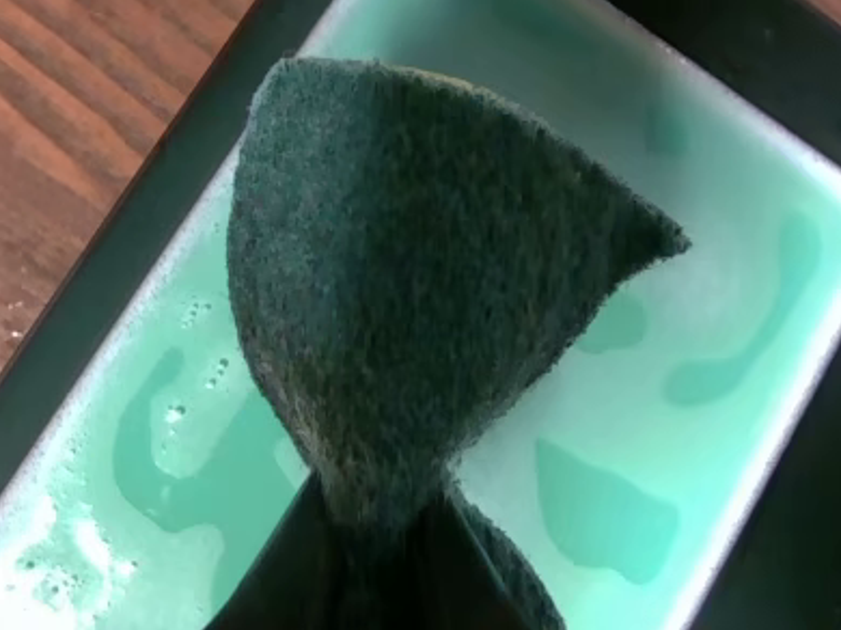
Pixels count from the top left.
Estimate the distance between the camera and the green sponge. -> 8.5 centimeters.
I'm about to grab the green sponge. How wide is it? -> 4.9 centimeters.
